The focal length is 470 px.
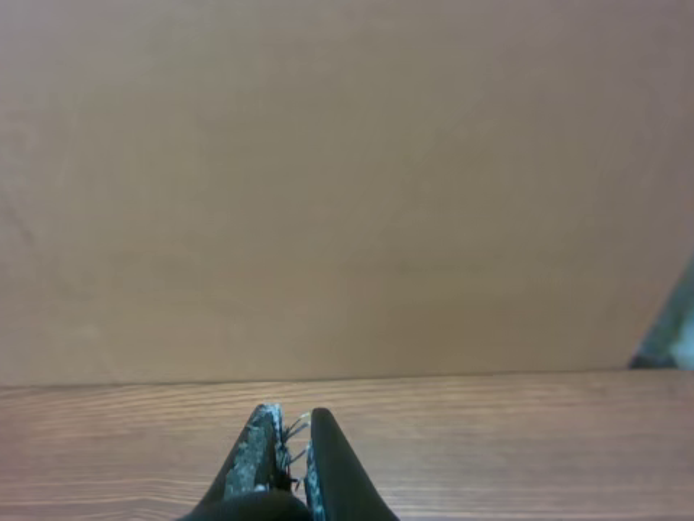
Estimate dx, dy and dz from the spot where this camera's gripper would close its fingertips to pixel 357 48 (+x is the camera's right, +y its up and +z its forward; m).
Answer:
(0.017, 0.192, 0.255)

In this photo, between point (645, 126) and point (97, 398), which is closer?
point (645, 126)

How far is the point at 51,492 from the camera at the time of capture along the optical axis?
524 millimetres

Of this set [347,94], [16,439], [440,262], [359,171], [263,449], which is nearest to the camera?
[263,449]

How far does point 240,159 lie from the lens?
411mm

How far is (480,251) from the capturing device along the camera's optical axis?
48.3 cm

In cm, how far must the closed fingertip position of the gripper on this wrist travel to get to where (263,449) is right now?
2.3

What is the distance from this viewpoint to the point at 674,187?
1.433ft

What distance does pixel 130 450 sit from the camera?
56.0cm

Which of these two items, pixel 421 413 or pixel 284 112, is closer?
pixel 284 112

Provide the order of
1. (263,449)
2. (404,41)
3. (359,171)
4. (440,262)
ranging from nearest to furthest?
(263,449) → (404,41) → (359,171) → (440,262)

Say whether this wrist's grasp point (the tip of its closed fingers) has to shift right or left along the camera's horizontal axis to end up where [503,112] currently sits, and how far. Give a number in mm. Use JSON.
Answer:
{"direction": "right", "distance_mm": 134}

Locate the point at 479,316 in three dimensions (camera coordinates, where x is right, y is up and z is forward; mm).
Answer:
(148, -63, 547)

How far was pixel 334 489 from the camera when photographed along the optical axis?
62 millimetres

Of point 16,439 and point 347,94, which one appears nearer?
point 347,94

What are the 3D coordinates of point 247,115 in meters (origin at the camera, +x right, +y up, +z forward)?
(-0.083, 0.121, 0.383)

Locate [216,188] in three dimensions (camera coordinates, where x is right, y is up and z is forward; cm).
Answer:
(-12.3, 6.7, 43.0)

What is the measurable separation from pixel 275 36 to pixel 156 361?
0.44m

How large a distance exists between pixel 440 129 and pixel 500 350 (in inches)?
12.25

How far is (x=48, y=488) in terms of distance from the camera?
52.8cm

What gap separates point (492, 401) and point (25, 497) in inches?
22.55

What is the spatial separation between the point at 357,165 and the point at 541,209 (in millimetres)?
177

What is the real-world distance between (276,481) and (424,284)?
0.46 meters

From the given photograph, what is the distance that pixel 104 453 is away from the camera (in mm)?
558

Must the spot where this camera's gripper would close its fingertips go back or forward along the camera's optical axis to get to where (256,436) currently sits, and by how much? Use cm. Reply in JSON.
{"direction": "back", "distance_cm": 1.7}

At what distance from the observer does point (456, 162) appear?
417 mm

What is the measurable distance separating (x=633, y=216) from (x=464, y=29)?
0.813 ft
